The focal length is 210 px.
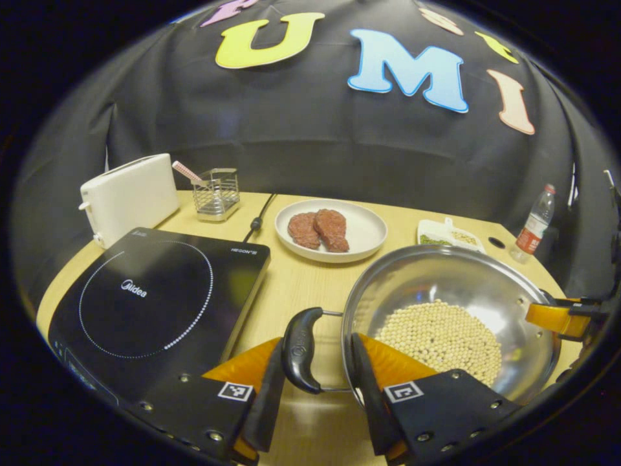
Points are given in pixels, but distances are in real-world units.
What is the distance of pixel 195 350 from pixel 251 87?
0.656m

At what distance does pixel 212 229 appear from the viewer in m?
0.414

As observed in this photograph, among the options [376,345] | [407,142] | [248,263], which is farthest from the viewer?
[407,142]

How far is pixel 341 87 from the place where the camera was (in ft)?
1.362

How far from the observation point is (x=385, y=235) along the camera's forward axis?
0.350m

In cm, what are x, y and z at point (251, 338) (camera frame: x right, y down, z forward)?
(-6.8, 13.4, 19.8)

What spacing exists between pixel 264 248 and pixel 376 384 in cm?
22.3

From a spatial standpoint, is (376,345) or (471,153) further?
(471,153)

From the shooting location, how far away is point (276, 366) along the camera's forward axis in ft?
0.318

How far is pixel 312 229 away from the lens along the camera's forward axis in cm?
39.6

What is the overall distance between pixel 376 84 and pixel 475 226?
0.539 metres

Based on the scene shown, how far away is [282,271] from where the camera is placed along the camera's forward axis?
0.305 metres

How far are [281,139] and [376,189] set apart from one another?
0.318 meters

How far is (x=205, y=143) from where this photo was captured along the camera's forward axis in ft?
1.728

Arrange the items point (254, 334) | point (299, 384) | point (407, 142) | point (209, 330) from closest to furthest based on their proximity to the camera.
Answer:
point (299, 384) < point (209, 330) < point (254, 334) < point (407, 142)

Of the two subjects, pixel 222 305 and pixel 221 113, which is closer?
pixel 222 305

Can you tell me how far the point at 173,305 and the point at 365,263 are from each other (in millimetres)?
283

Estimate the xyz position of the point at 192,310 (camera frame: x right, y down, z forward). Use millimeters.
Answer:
(-117, 85, 166)

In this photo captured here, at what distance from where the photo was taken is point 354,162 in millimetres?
529

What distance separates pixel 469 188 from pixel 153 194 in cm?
86.6

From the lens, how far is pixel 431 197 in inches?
21.16

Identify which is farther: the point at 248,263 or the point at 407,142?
the point at 407,142

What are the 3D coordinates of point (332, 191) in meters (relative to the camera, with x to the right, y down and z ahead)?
(0.063, -0.137, 0.591)
